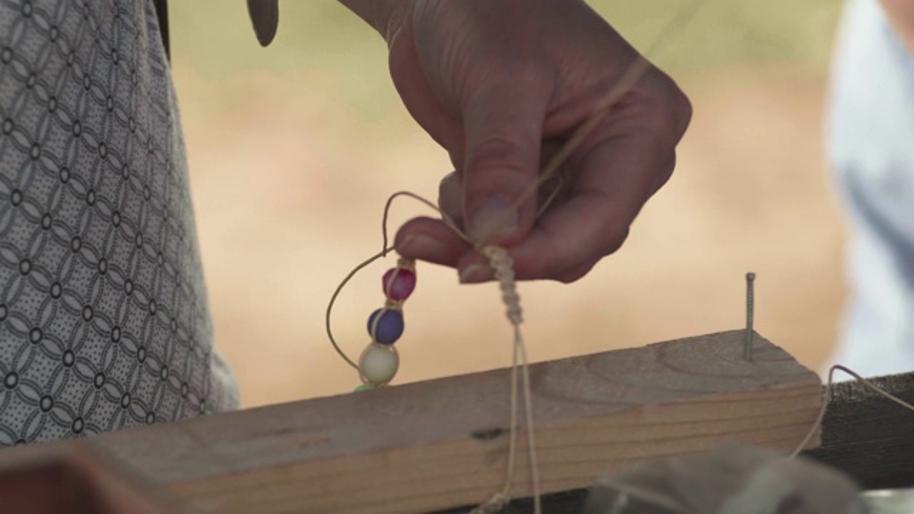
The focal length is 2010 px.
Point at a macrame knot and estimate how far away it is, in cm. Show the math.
Location: (504, 280)
Edge pixels: (490, 244), (519, 324)
Size in the image = sqrt((519 - 490)^2 + (324 - 244)^2) = 85 px
Real size ≈ 2.7 cm
Distance = focal length * real size / size in the image = 2010 * 2.7 / 85 = 63.8 cm
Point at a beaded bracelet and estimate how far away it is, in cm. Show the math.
Location: (386, 329)
Edge pixels: (370, 389), (406, 259)
Size in the image = sqrt((406 - 370)^2 + (389 - 259)^2) = 135 px
Real size ≈ 4.6 cm
Distance = focal length * real size / size in the image = 2010 * 4.6 / 135 = 68.5 cm
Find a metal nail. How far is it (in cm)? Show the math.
Location: (750, 314)
Edge pixels: (749, 360), (750, 273)
Size in the image = sqrt((750 - 749)^2 + (360 - 273)^2) = 87 px
Real size ≈ 2.8 cm
Distance = focal length * real size / size in the image = 2010 * 2.8 / 87 = 64.7 cm
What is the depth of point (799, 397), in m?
0.630
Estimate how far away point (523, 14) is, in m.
0.710
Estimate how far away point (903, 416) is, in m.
0.672
